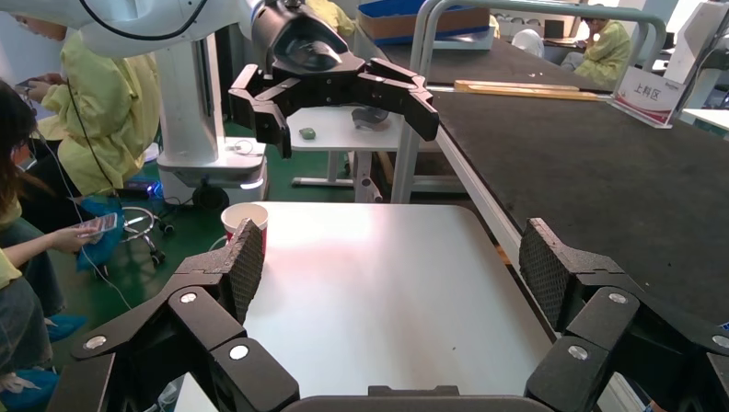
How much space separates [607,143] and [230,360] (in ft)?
3.325

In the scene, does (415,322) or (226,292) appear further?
(415,322)

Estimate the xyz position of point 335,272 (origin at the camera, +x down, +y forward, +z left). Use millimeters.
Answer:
(130, 784, 57)

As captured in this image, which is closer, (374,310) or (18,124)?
(374,310)

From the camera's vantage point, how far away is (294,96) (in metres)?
0.316

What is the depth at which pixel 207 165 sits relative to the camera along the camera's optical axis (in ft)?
7.371

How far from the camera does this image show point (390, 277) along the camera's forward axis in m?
0.776

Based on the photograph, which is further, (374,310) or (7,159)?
(7,159)

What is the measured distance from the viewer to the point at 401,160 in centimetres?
127.9

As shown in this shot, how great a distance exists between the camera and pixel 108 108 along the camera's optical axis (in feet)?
5.061

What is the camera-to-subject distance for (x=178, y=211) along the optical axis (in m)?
2.324

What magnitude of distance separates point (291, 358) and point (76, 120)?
1.466 metres

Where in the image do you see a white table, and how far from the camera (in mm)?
(385, 285), 758 mm

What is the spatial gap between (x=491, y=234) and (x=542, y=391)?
89.3cm

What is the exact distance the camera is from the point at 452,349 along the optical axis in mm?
636

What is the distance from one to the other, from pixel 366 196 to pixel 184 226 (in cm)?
114.3

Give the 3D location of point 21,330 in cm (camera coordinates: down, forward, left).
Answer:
(33.0, 104.9, 90.7)

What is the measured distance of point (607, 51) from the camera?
363.2 cm

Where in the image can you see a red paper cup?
(244, 220)
